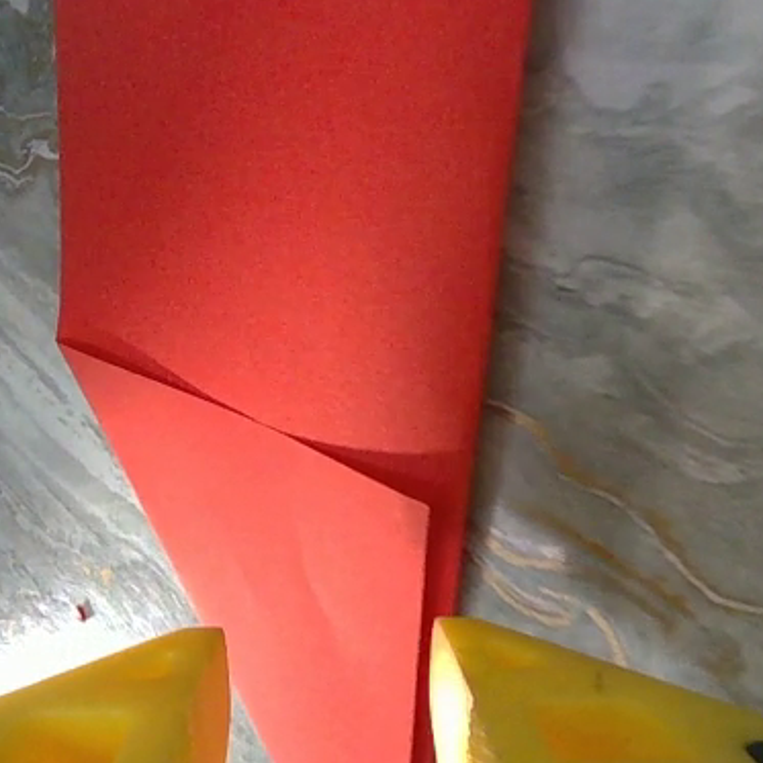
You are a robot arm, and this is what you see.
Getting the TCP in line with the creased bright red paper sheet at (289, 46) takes 1cm to the left and 6cm up.
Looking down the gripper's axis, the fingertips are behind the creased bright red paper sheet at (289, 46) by 5cm.
